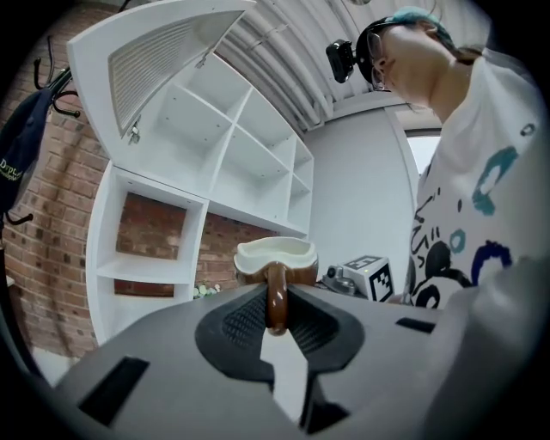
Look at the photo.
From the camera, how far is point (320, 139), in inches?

55.7 in

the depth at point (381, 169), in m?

0.921 m

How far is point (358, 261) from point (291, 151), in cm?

77.5 cm

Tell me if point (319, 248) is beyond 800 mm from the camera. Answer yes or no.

yes

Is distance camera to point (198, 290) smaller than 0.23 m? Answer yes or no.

no

